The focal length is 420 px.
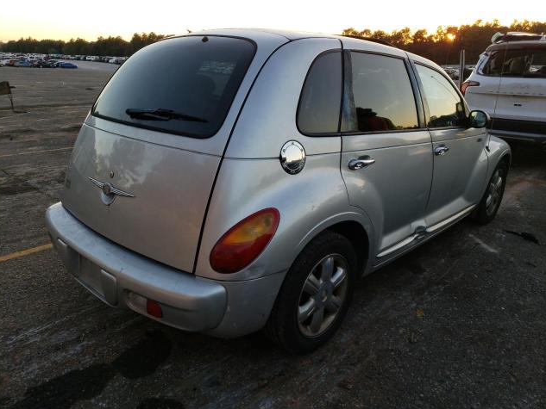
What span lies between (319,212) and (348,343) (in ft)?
3.13

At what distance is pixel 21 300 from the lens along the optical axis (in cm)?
285

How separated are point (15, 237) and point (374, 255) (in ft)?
10.4

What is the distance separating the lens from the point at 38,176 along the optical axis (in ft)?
18.7

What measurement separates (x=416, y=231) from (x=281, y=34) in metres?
1.73

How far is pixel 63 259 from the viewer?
7.86 feet

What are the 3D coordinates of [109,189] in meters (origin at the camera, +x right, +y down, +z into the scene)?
(-0.85, -0.08, 2.17)

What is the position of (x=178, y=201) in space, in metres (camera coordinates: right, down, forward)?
(-0.43, -0.02, 1.94)

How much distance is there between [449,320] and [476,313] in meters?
0.25

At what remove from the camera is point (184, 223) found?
6.29 ft

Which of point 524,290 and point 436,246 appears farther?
point 436,246

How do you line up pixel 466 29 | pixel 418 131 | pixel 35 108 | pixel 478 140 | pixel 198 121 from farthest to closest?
pixel 466 29 → pixel 35 108 → pixel 478 140 → pixel 418 131 → pixel 198 121

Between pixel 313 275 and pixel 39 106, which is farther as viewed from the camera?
pixel 39 106

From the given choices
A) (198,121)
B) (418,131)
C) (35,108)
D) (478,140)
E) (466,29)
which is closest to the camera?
(198,121)

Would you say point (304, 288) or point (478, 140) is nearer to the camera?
point (304, 288)

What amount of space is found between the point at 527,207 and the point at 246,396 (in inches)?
185

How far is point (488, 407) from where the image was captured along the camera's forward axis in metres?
2.14

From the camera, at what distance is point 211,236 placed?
6.11 feet

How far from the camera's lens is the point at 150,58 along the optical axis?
8.37 ft

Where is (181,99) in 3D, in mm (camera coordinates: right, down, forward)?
(-477, -550, 2193)

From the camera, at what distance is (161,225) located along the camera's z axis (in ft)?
6.50

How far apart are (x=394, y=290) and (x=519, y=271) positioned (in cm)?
125

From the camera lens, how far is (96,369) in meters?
2.24
